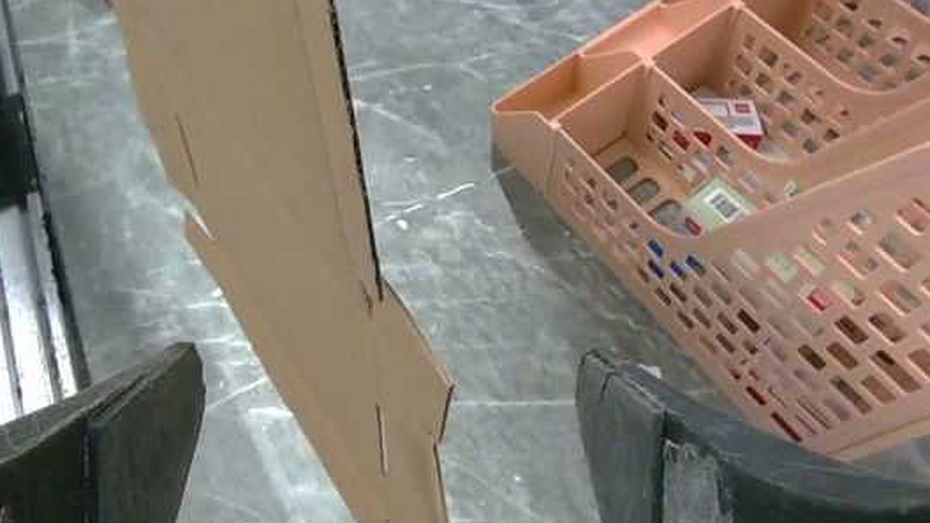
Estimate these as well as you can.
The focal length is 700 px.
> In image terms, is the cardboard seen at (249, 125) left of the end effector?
Yes.
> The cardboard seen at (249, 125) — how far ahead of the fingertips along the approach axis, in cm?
~8.5 centimetres.
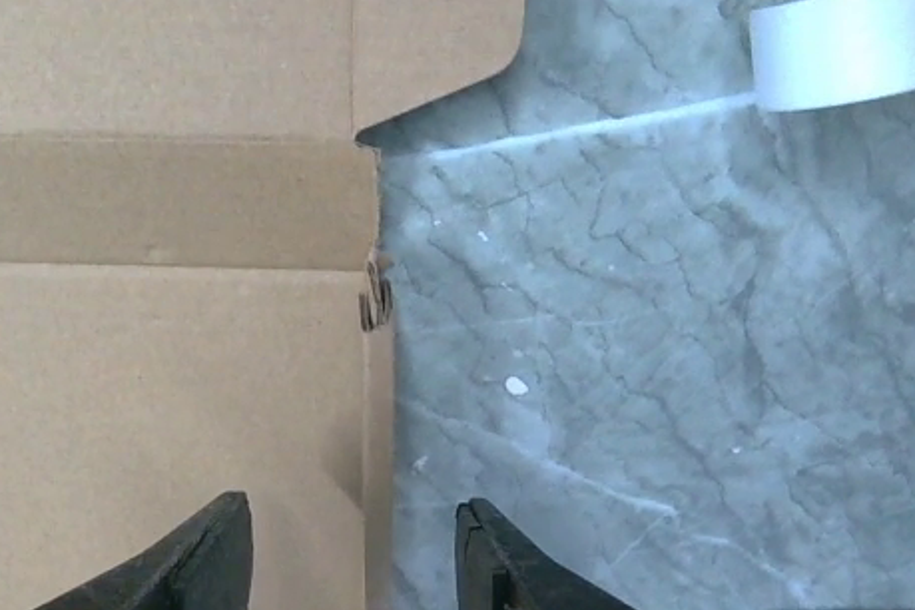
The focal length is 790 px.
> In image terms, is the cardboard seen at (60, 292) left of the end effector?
Yes.
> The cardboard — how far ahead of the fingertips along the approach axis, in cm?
~4.3 centimetres.
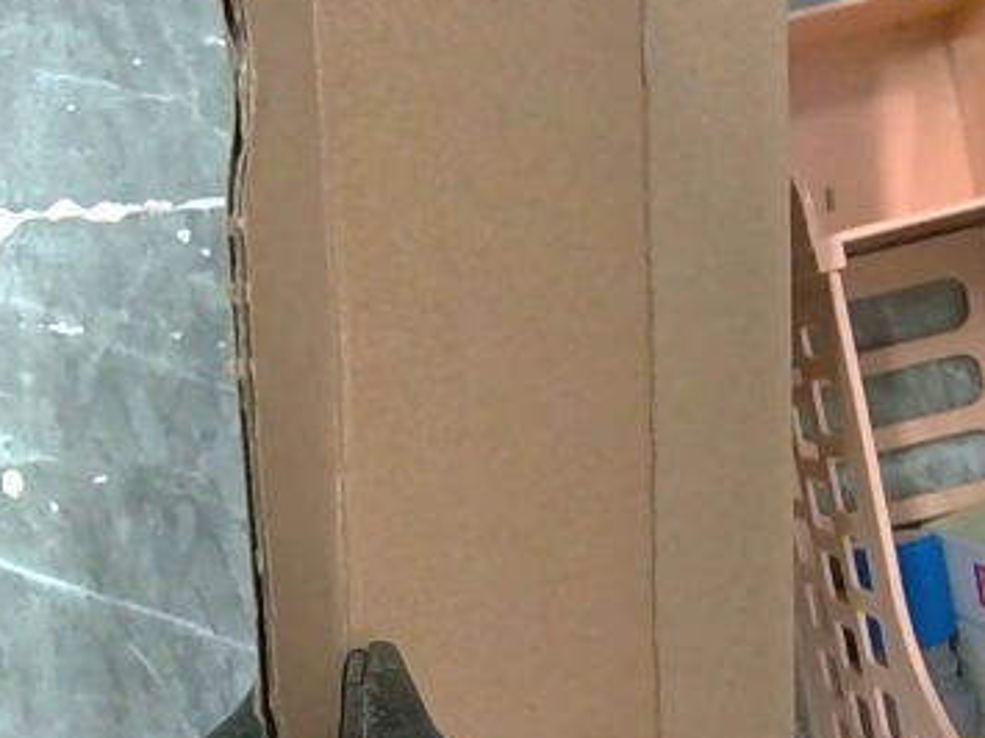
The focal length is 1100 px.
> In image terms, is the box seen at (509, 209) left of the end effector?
No.
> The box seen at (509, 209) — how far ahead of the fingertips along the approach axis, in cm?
~8.8 centimetres.
